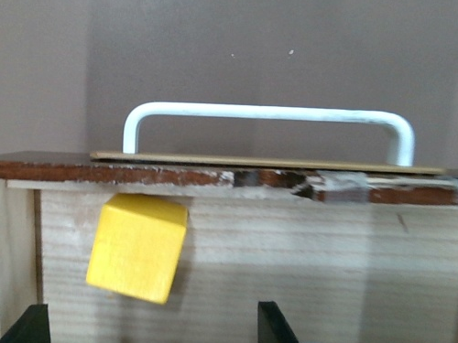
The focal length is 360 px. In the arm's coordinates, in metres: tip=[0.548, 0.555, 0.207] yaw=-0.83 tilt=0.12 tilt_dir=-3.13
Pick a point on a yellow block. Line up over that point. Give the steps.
Yellow block: pixel (141, 227)
Going straight down, the gripper lands at: (163, 271)
Offset right in the image ≈ -0.012 m
Offset up in the image ≈ 0.026 m
Image right, in the arm's axes = (cos(yaw), sin(yaw)) = (cos(-0.83), sin(-0.83)) = (0.675, -0.738)
Image up, in the arm's axes = (-sin(yaw), cos(yaw)) = (0.738, 0.675)
Move = offset right × image right + offset up × image up = -0.012 × (0.675, -0.738) + 0.026 × (0.738, 0.675) = (0.011, 0.026) m
Goal = tip + move = (0.548, 0.555) + (0.011, 0.026) = (0.559, 0.581) m
Length of the move = √(0.011² + 0.026²) = 0.028 m
Lined up before the move (within 0.02 m)? 0.028 ≥ 0.02, so no
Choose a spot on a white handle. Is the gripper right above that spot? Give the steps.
White handle: pixel (401, 146)
Going straight down, the gripper lands at: (163, 271)
Offset right in the image ≈ 0.136 m
Offset up in the image ≈ 0.068 m
Image right, in the arm's axes = (cos(yaw), sin(yaw)) = (cos(-0.83), sin(-0.83)) = (0.675, -0.738)
Image up, in the arm's axes = (-sin(yaw), cos(yaw)) = (0.738, 0.675)
Move = offset right × image right + offset up × image up = 0.136 × (0.675, -0.738) + 0.068 × (0.738, 0.675) = (0.142, -0.054) m
Goal = tip + move = (0.548, 0.555) + (0.142, -0.054) = (0.690, 0.501) m
Length of the move = √(0.142² + (-0.054)²) = 0.152 m
Lined up (within 0.02 m)? 0.152 ≥ 0.02, so no
